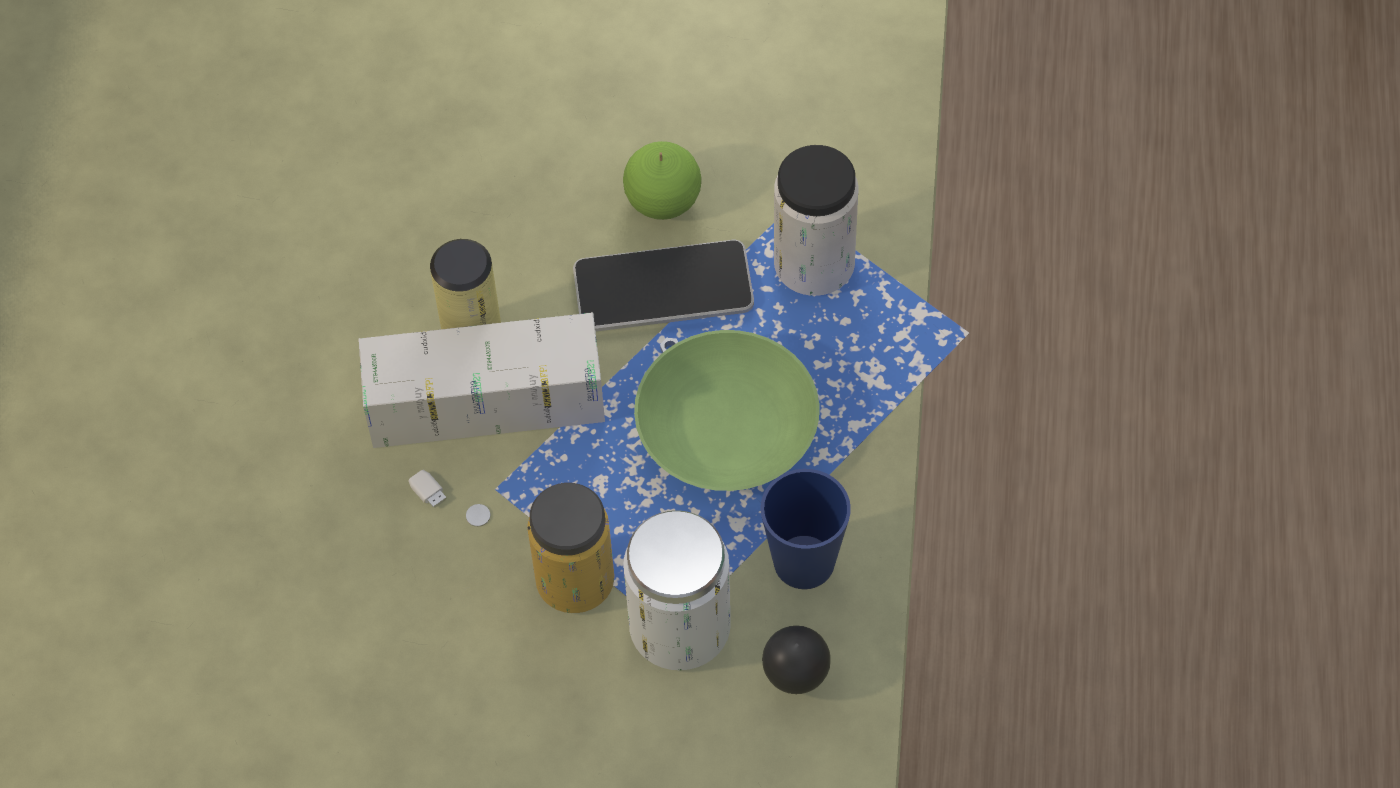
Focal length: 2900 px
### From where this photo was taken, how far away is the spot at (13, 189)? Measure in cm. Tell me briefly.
The camera is 268 centimeters from the spot at (13, 189).

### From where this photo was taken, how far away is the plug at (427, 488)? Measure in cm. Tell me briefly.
The camera is 251 centimeters from the plug at (427, 488).

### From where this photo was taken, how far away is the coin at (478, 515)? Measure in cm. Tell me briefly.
The camera is 250 centimeters from the coin at (478, 515).

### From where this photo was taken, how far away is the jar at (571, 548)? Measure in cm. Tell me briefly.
The camera is 235 centimeters from the jar at (571, 548).

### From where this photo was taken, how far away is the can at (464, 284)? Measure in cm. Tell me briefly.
The camera is 246 centimeters from the can at (464, 284).

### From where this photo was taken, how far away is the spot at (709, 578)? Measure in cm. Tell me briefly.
The camera is 231 centimeters from the spot at (709, 578).

